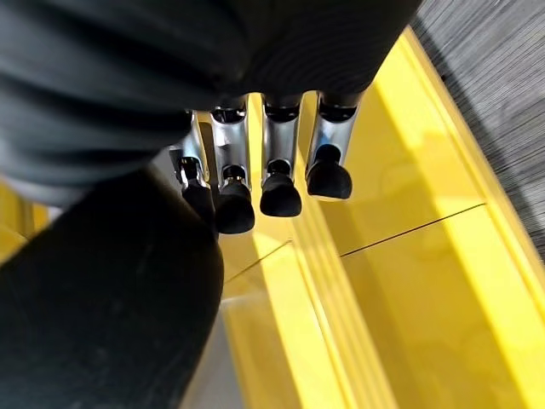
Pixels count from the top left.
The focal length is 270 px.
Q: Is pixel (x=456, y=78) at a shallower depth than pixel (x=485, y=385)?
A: no
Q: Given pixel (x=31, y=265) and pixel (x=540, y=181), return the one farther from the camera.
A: pixel (x=540, y=181)
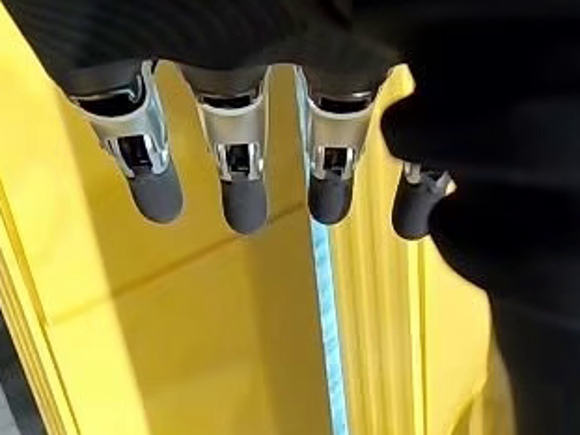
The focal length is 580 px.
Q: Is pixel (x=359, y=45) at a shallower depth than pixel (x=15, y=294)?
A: yes
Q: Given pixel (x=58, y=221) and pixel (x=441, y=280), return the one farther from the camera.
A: pixel (x=58, y=221)
